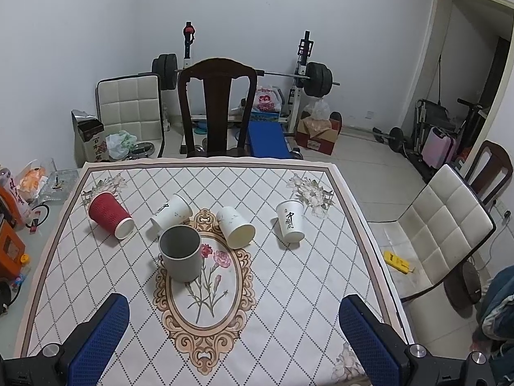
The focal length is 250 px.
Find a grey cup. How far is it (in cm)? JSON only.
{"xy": [179, 241], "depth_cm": 53.1}
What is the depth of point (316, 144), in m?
2.263
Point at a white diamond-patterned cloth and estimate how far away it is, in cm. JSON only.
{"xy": [291, 349], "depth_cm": 45.7}
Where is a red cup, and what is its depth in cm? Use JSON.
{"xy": [111, 216], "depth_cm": 57.3}
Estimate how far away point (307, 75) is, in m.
1.920
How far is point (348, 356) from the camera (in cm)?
44.3
